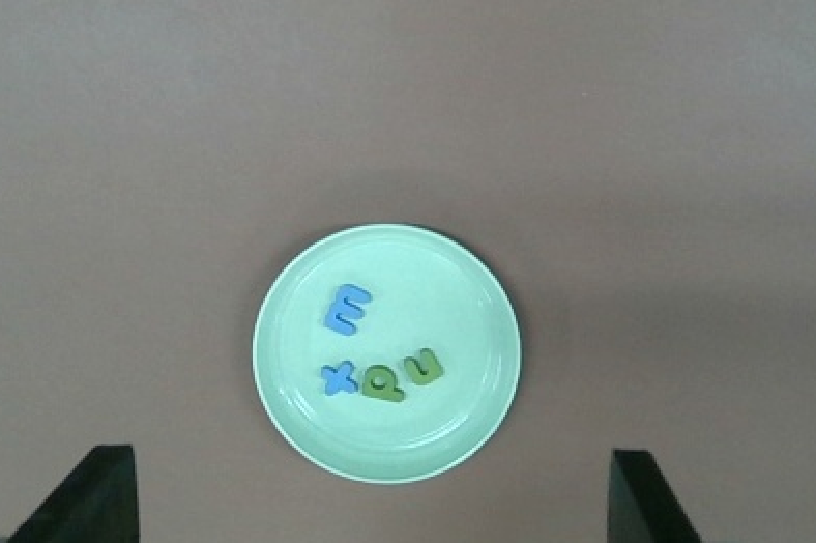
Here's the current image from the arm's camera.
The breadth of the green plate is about 20.0cm.
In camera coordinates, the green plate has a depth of 61.9cm.
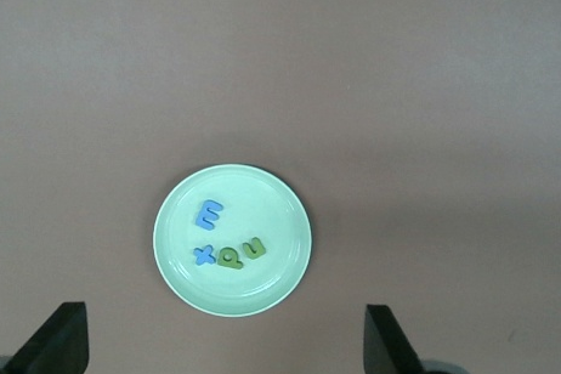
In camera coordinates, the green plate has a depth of 61.3cm.
